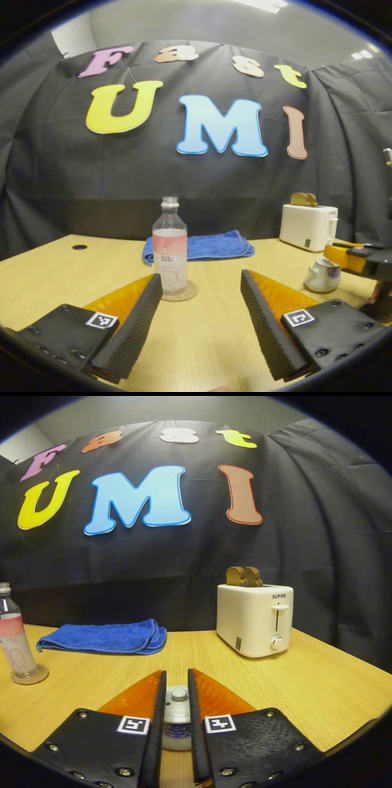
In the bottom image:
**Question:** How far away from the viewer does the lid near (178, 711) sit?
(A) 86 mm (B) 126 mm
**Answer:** A

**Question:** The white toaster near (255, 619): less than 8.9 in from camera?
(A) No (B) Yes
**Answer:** A

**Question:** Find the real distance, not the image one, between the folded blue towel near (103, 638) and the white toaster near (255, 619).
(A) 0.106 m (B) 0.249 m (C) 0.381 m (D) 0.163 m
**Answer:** C

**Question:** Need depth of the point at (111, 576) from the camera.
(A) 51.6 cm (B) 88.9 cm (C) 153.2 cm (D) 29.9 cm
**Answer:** A

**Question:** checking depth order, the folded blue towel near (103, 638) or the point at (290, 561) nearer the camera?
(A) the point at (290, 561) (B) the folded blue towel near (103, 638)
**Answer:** B

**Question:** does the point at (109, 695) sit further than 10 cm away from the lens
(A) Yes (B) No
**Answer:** A

